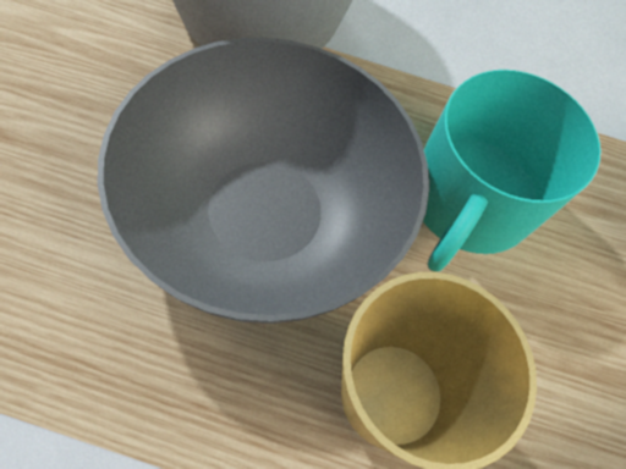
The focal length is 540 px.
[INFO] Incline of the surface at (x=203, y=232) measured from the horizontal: 11°
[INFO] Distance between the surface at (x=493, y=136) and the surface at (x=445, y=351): 170 mm
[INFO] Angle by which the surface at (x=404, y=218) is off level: 69°
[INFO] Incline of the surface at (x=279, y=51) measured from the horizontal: 80°
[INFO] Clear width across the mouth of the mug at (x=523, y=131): 90 mm
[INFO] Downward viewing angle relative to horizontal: 64°
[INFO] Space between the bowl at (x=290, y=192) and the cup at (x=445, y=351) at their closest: 9 mm
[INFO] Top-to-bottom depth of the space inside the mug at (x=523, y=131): 72 mm
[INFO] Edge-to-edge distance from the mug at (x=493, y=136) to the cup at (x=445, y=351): 30 mm
